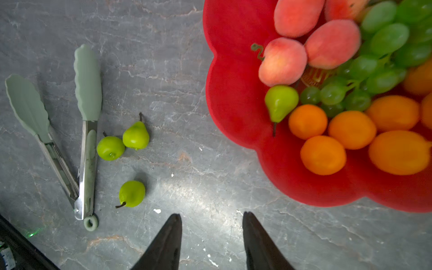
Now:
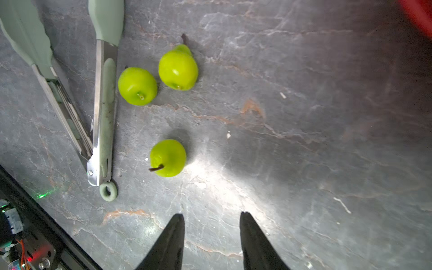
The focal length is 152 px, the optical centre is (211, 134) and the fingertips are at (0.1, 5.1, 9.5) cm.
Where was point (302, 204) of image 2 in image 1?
[220, 217]
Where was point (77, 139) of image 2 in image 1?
[67, 184]
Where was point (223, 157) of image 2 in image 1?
[170, 190]
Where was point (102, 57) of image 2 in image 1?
[86, 130]
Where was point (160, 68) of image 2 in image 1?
[123, 138]
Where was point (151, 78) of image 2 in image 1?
[119, 142]
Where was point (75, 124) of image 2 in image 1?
[65, 173]
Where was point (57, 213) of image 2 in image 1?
[46, 247]
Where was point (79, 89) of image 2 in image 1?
[69, 147]
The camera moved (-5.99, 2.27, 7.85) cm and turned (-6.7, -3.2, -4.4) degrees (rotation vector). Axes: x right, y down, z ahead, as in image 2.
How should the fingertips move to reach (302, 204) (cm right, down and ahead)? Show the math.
Match in image 1: (220, 217)
Lens distortion: small
Corrected for the turn = (220, 217) rotated by (6.7, 3.2, 4.4) degrees = (222, 196)
Shift in x = 222 - 302 = -80 px
Pixels from centre = 222 - 211 = 11 px
Depth = (focal length * move right - pixels from centre * move ahead) / shift = (152 * (-5.99) - 11 * 7.85) / (-80) = (-910.48 - 86.35) / (-80) = -996.83 / (-80) = 12.5 cm
Right of the camera ~ 7.5 cm
Down from the camera ~ 5.3 cm
Offset = (right, down, depth) - fingertips = (7.5, 5.3, 12.5) - (0.1, 5.1, 9.5) = (7.4, 0.2, 3.0) cm
Between the fingers? no
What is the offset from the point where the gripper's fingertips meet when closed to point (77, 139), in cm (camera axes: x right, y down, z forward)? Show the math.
Match in image 1: (67, 184)
Lens distortion: small, but non-square pixels can throw off triangulation
Estimated depth ~ 16.7 cm
Right of the camera = (x - centre x) * depth / focal length = (77 - 211) * 16.7 / 152 = -14.7 cm
Down from the camera = (y - centre y) * depth / focal length = (139 - 134) * 16.7 / 152 = 0.5 cm
Offset = (right, down, depth) - fingertips = (-14.7, 0.5, 16.7) - (0.1, 5.1, 9.5) = (-14.8, -4.6, 7.2) cm
Between the fingers? no
